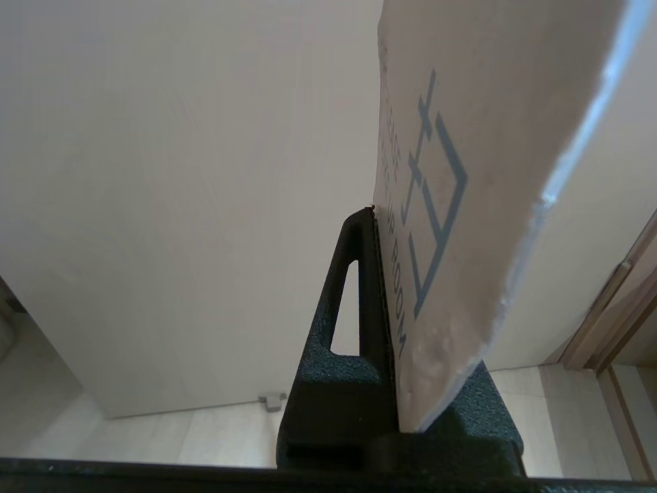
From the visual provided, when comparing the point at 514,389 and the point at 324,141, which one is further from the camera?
the point at 514,389

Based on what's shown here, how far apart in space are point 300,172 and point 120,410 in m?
0.617

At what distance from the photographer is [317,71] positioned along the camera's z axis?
41.5 cm

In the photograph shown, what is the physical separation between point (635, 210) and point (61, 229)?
743mm

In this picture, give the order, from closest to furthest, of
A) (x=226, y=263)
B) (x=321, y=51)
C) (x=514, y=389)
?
(x=321, y=51)
(x=226, y=263)
(x=514, y=389)

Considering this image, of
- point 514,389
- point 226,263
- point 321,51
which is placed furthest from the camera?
point 514,389

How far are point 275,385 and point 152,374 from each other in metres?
0.216

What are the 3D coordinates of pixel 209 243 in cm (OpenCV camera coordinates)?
(-14.8, -0.4, 54.9)

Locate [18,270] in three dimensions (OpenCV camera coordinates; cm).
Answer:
(-38.0, 3.0, 54.0)

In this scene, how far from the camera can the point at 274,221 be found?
1.761ft

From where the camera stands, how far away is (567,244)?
2.097 feet

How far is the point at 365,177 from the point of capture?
0.508 m

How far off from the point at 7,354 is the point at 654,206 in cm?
124.7

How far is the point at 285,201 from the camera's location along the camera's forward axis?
518 mm

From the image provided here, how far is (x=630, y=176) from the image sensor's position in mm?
560

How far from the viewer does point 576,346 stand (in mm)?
849

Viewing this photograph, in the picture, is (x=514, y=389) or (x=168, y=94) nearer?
(x=168, y=94)

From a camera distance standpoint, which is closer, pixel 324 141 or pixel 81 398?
pixel 324 141

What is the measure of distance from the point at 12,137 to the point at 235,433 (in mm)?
611

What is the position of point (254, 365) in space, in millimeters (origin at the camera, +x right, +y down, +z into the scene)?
(-130, 205, 763)

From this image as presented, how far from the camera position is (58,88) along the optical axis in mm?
397

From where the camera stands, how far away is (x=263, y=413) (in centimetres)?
83.8

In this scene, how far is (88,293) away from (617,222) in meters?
0.736
